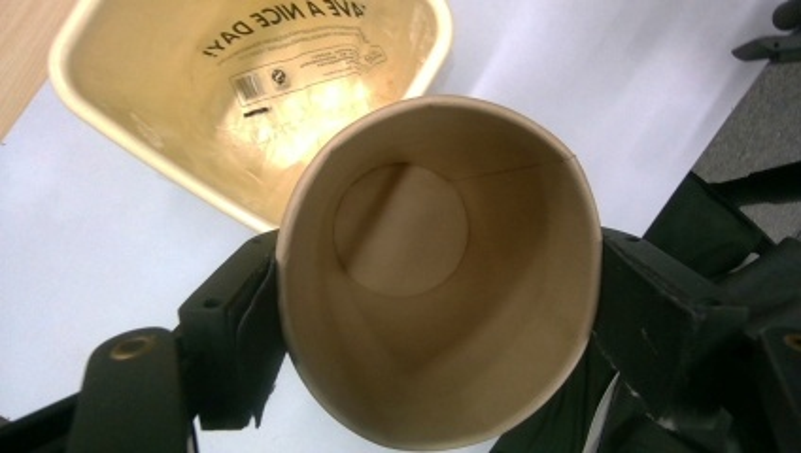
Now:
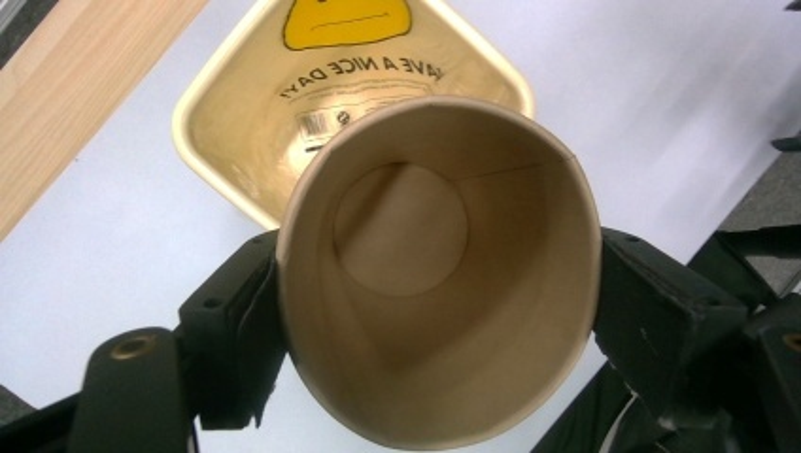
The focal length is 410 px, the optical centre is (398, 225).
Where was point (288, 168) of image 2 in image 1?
[227, 136]
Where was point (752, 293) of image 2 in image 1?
[743, 240]
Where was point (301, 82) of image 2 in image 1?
[225, 38]
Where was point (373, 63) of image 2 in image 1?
[298, 10]
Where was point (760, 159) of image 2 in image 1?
[734, 88]
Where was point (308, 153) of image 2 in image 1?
[247, 118]
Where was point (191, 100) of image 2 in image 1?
[70, 40]
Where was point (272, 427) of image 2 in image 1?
hidden
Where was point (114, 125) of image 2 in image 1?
[41, 104]
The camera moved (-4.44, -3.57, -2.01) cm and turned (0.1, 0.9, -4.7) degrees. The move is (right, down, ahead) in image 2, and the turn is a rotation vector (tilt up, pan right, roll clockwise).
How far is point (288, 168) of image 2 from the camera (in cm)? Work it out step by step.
In image 1: (227, 136)
Lens distortion: small
Without the rotation = (227, 136) rotated by (-0.1, -0.9, 4.7) degrees = (227, 122)
Parallax in x = 227 - 288 = -61 px
Pixels from centre = 227 - 398 = -171 px
Depth = (focal length · move right - pixels from centre · move ahead) / parallax = (410 · (-4.44) - (-171) · (-2.01)) / (-61) = (-1820.4 - 343.71) / (-61) = -2164.11 / (-61) = 35.5 cm
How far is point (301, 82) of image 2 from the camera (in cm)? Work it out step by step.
In image 1: (225, 38)
Lens distortion: small
Without the rotation = (225, 38) rotated by (-0.1, -0.9, 4.7) degrees = (234, 24)
Parallax in x = 234 - 301 = -67 px
Pixels from centre = 234 - 398 = -164 px
Depth = (focal length · move right - pixels from centre · move ahead) / parallax = (410 · (-4.44) - (-164) · (-2.01)) / (-67) = (-1820.4 - 329.64) / (-67) = -2150.04 / (-67) = 32.1 cm
